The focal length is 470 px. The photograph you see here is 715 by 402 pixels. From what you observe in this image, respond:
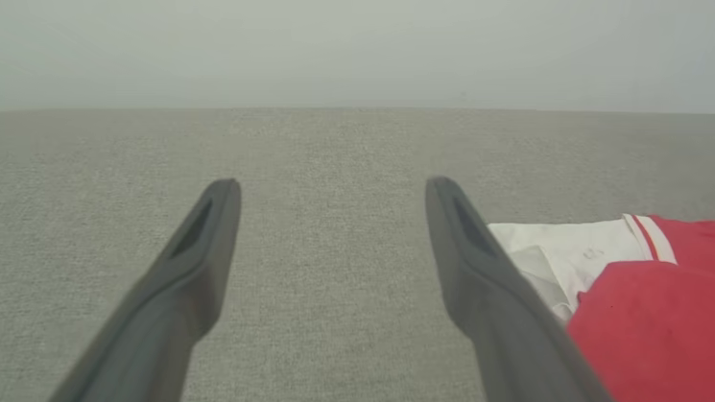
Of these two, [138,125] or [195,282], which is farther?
[138,125]

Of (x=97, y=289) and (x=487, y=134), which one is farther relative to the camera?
(x=487, y=134)

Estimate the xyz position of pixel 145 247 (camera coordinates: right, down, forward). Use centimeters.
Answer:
(-12.8, 2.8, 28.3)

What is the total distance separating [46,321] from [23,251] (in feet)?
0.20

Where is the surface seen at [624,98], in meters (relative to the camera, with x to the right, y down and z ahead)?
(0.410, -0.158, 0.717)

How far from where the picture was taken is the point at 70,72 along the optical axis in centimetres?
57.0

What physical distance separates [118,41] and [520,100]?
1.811ft

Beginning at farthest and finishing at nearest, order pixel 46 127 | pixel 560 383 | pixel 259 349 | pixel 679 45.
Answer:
pixel 679 45 → pixel 46 127 → pixel 259 349 → pixel 560 383

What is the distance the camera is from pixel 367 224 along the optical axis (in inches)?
12.34

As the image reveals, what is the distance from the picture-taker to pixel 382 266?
285 millimetres

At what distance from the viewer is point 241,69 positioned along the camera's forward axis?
60.0cm

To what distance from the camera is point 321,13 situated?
57.1 cm

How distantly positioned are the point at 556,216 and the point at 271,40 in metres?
0.41

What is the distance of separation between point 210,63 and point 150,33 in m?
0.08

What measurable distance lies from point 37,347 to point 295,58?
459 mm

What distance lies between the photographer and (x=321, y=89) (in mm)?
633

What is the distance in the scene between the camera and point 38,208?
1.003ft

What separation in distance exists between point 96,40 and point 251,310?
0.47 m

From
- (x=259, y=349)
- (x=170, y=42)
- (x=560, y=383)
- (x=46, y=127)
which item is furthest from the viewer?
(x=170, y=42)

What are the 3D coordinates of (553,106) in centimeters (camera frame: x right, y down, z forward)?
(29.5, -14.4, 70.6)

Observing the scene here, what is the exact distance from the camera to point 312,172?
359mm

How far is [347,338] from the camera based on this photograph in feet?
0.81
